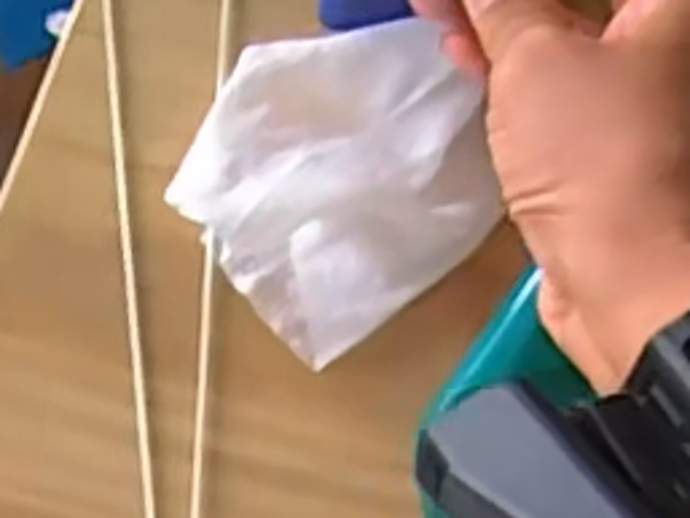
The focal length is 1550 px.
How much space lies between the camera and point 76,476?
0.468 metres

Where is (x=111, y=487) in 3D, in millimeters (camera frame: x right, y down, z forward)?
(-71, 69, 467)

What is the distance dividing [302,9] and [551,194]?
0.540 feet

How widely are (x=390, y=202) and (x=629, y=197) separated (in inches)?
4.88

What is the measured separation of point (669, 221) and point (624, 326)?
26 millimetres

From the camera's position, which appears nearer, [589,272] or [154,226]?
[589,272]

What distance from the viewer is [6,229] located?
487mm

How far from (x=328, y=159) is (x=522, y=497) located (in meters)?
0.159

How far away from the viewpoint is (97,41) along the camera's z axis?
1.649 ft

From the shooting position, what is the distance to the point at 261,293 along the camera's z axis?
481 millimetres

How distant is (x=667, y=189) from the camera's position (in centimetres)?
35.5

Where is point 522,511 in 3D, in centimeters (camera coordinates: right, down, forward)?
(3.8, 5.4, 33.0)

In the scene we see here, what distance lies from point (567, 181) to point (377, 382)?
5.46 inches

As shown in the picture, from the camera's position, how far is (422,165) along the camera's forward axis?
46.9 centimetres

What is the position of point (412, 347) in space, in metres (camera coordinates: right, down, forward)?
(0.021, 0.028, 0.486)

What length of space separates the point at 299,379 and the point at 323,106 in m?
0.085

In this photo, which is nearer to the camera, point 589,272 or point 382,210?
point 589,272

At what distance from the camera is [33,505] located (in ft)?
1.529

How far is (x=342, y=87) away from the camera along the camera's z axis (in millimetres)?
479

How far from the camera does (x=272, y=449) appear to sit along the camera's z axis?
0.477 m

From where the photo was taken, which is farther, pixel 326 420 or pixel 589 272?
pixel 326 420
